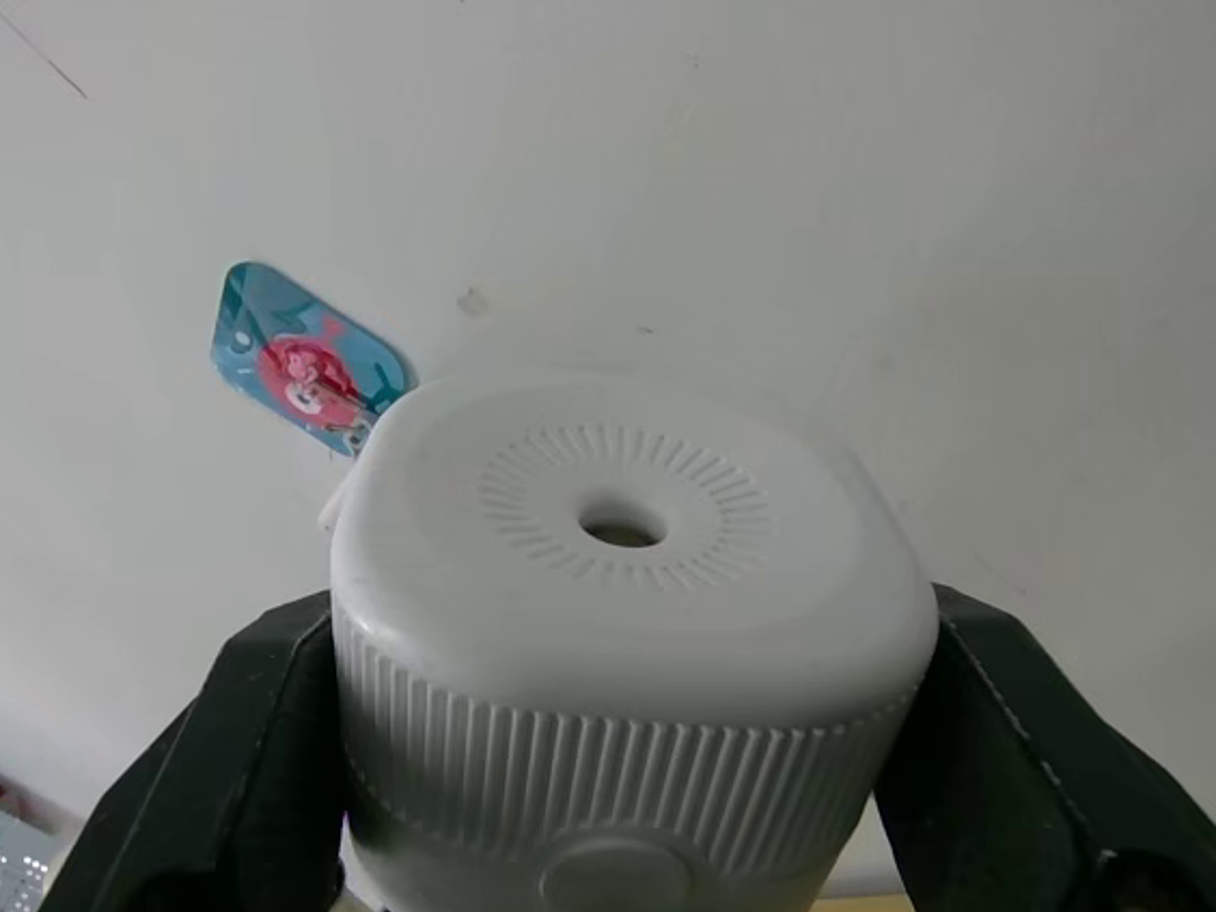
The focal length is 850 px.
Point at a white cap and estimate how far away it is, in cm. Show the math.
Pixel: (639, 619)
Edges: (341, 673), (921, 673)
Apparent size = 921 - 341 = 580 px
Actual size ≈ 5.0 cm
Depth = focal length × actual size / apparent size = 850 × 5.0 / 580 = 7.3 cm
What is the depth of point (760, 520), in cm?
8.3
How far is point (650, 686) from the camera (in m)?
0.066
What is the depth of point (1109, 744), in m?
0.065
